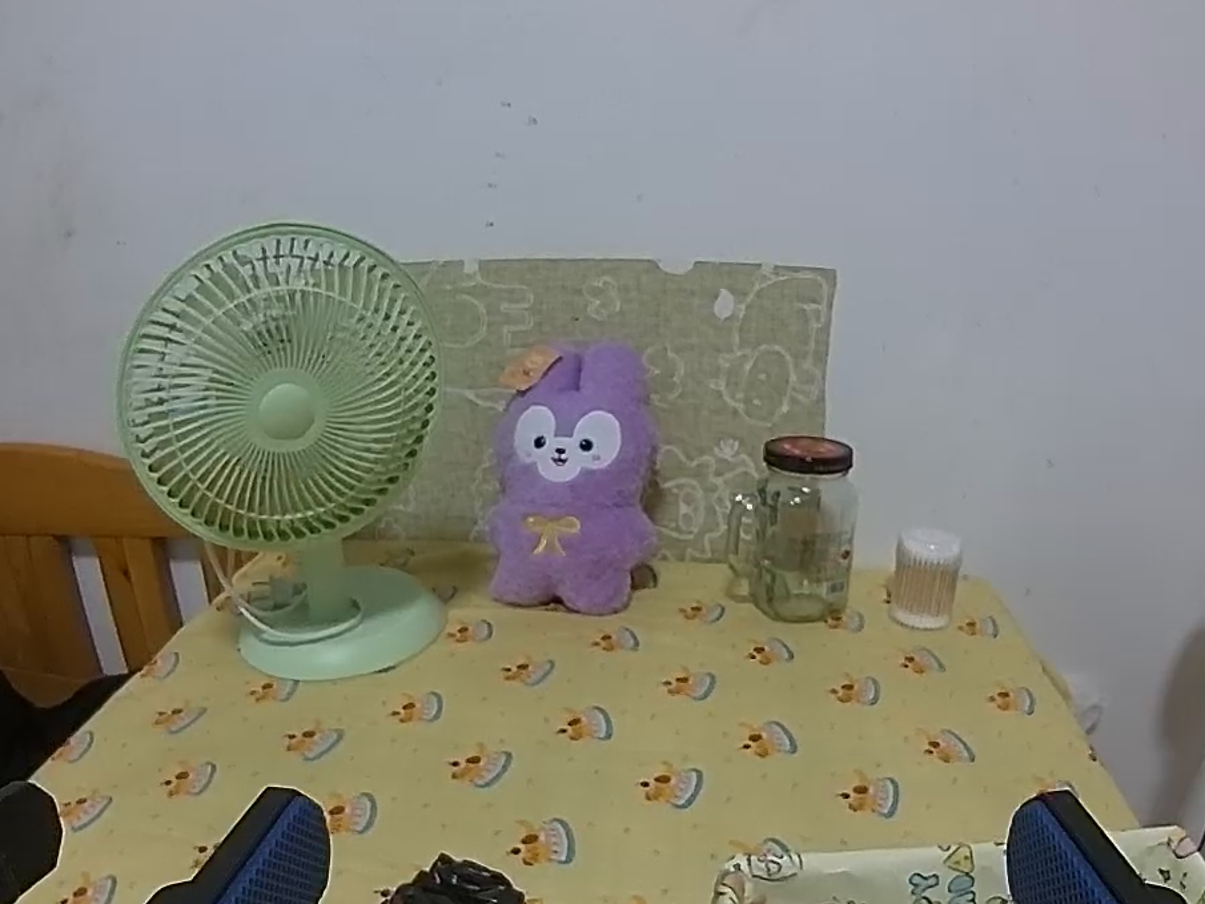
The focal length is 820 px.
In the wrist camera image, does the purple plush bunny need to be moved right or left to be at the green desk fan?
left
Thinking about the green desk fan, would the purple plush bunny need to go farther away from the camera or closer to the camera to end up in the same spot?
closer
Tell me whether the purple plush bunny needs to go down or up in the image to reach the green desk fan.
up
If the fingers spread to 5 cm, is the purple plush bunny narrow enough for them?
no
